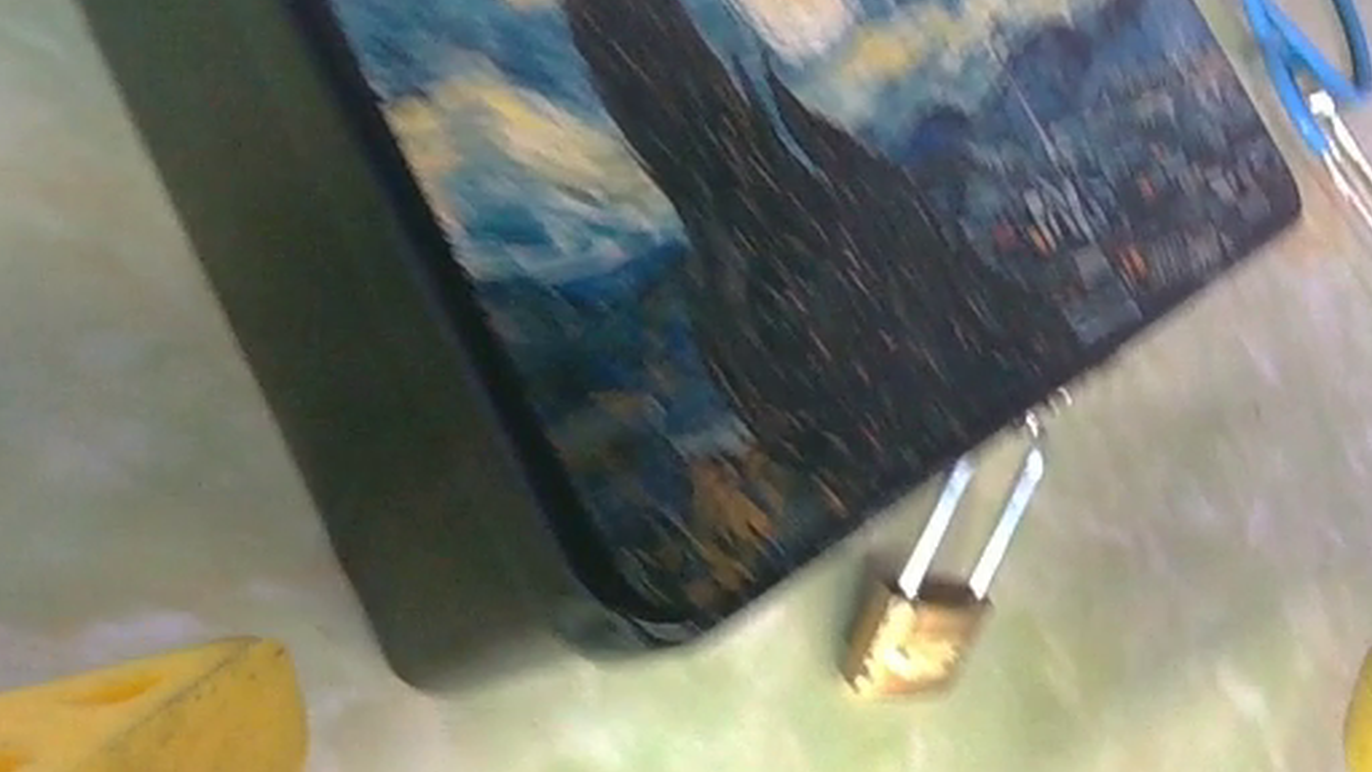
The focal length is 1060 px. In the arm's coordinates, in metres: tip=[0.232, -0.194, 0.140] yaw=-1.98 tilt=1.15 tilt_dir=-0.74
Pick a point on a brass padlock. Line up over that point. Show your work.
Brass padlock: at (920, 620)
Where the gripper would land: (393, 755)
Offset right in the image ≈ 0.102 m
Offset up in the image ≈ 0.036 m
Image right, in the arm's axes = (cos(yaw), sin(yaw)) = (cos(-1.98), sin(-1.98)) = (-0.398, -0.917)
Image up, in the arm's axes = (-sin(yaw), cos(yaw)) = (0.917, -0.398)
Move = offset right * image right + offset up * image up = 0.102 * (-0.398, -0.917) + 0.036 * (0.917, -0.398) = (-0.008, -0.108) m
New position = tip + move = (0.232, -0.194) + (-0.008, -0.108) = (0.224, -0.302) m
Distance to move = sqrt((-0.008)^2 + (-0.108)^2) = 0.108 m
Lined up already (within 0.02 m)? 0.108 >= 0.02, so no
